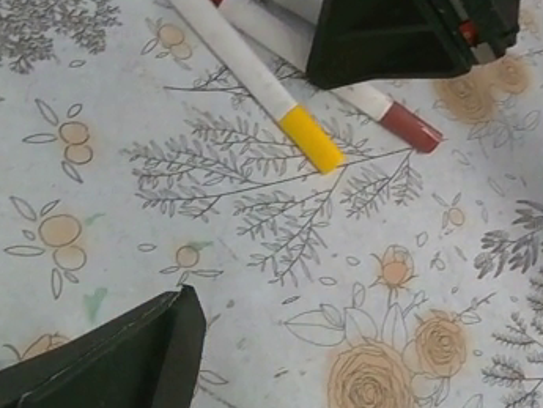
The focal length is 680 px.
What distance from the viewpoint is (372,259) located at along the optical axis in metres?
0.288

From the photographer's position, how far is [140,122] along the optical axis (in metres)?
0.269

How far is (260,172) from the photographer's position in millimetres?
282

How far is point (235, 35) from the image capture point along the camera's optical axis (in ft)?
0.946

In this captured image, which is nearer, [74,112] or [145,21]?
[74,112]

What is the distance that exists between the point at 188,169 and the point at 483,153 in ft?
0.514

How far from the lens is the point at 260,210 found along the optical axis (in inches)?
10.83

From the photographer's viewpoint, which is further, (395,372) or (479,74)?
(479,74)

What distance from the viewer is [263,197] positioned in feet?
0.911

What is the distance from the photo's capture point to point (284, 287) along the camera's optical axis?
0.266m

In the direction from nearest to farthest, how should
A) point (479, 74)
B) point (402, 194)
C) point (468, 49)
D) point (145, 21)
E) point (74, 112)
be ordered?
point (468, 49) < point (74, 112) < point (145, 21) < point (402, 194) < point (479, 74)

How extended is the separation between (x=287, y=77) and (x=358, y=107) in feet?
0.116

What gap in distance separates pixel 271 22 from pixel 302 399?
0.161 metres

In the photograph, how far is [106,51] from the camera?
274 mm

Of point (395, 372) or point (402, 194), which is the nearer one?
point (395, 372)

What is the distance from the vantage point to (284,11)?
317 millimetres

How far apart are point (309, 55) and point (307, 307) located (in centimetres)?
10.7

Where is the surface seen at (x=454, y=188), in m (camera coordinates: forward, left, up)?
(0.322, -0.089, 0.008)

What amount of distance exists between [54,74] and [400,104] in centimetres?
14.6

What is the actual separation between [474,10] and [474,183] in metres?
0.129

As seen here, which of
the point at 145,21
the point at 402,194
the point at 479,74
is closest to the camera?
the point at 145,21

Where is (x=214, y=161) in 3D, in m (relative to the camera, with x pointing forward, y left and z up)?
(0.275, 0.021, 0.017)

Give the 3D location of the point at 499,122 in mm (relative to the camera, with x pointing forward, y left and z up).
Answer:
(351, -123, 45)
